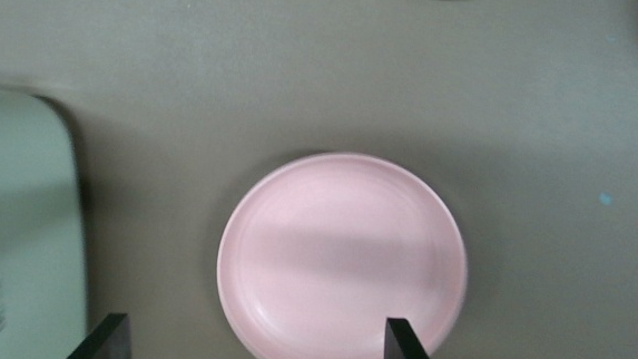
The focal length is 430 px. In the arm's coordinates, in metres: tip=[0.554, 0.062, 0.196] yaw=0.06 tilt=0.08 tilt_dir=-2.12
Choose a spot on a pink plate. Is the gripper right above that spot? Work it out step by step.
Pink plate: at (344, 267)
Where the gripper would land: (283, 216)
Offset right in the picture ~ 0.051 m
Offset up in the picture ~ -0.045 m
Picture right, in the arm's axes = (cos(yaw), sin(yaw)) = (cos(0.06), sin(0.06)) = (0.998, 0.060)
Picture up, in the arm's axes = (-sin(yaw), cos(yaw)) = (-0.060, 0.998)
Move = offset right * picture right + offset up * picture up = 0.051 * (0.998, 0.060) + (-0.045) * (-0.060, 0.998) = (0.054, -0.042) m
Goal = tip + move = (0.554, 0.062) + (0.054, -0.042) = (0.608, 0.020) m
Length of the move = sqrt(0.054**2 + (-0.042)**2) = 0.068 m
Lined up (within 0.02 m)? 0.068 >= 0.02, so no
